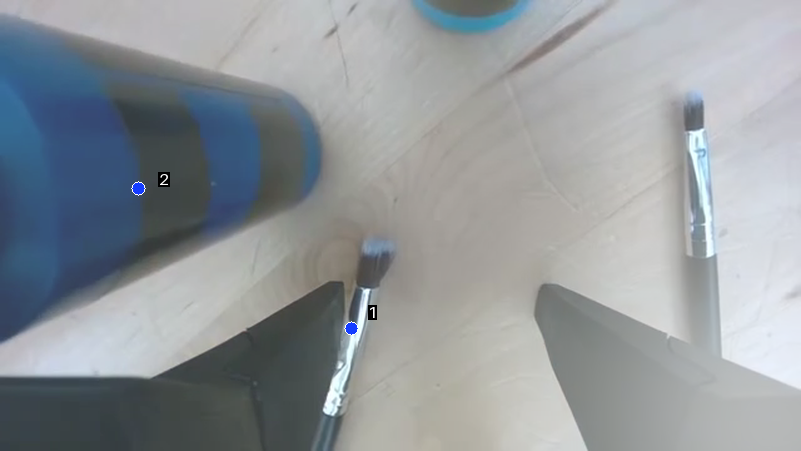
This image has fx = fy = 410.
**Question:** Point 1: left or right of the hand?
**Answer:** left

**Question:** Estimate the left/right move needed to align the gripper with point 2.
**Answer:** left: 4.0 cm

